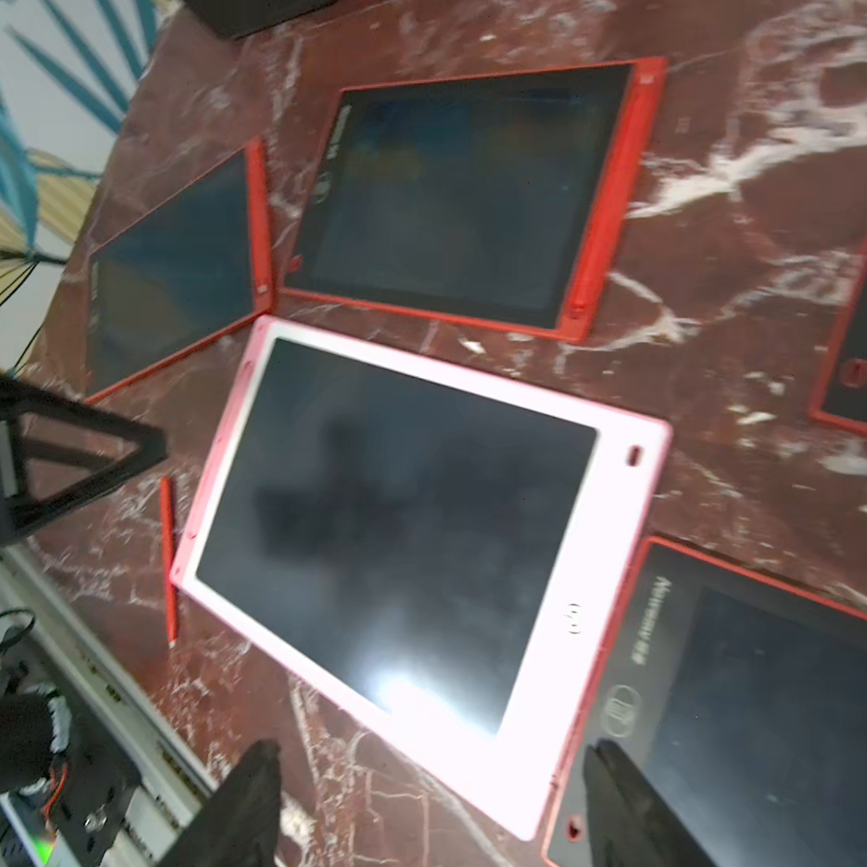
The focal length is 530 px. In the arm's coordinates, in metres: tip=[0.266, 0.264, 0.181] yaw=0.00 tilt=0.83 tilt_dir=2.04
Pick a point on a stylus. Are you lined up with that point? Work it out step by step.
Stylus: pixel (167, 564)
Spot straight below the gripper: (595, 675)
Offset right in the image ≈ -0.299 m
Offset up in the image ≈ 0.055 m
Image right, in the arm's axes = (cos(yaw), sin(yaw)) = (cos(0.00), sin(0.00)) = (1.000, 0.000)
Image up, in the arm's axes = (-sin(yaw), cos(yaw)) = (0.000, 1.000)
Move = offset right × image right + offset up × image up = -0.299 × (1.000, 0.000) + 0.055 × (0.000, 1.000) = (-0.299, 0.055) m
Target = tip + move = (0.266, 0.264) + (-0.299, 0.055) = (-0.033, 0.319) m
Distance to move = √((-0.299)² + 0.055²) = 0.304 m
Lined up (within 0.02 m)? 0.304 ≥ 0.02, so no
